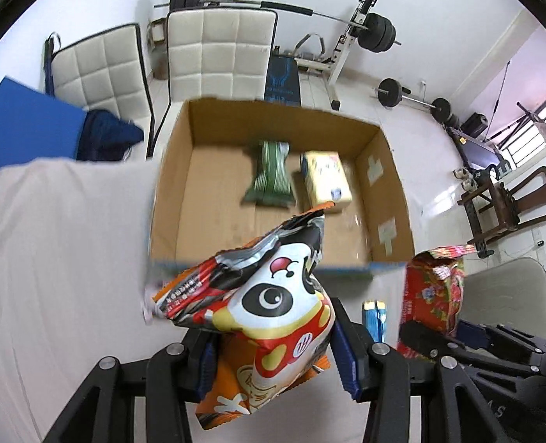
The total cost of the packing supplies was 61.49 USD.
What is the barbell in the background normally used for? It is normally used for weightlifting and strength training.
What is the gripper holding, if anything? A shiny orange snack bag.
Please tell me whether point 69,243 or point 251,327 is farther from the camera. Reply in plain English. Point 69,243, by depth.
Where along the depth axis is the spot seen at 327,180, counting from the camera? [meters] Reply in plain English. 0.381m from the camera.
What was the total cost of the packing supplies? The total cost of the packing supplies was 61.49 USD.
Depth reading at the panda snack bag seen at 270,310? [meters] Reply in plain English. The panda snack bag seen at 270,310 sits about 0.073m away.
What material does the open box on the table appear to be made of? Brown cardboard.
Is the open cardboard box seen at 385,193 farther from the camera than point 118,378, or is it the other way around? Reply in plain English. Looks like the open cardboard box seen at 385,193.
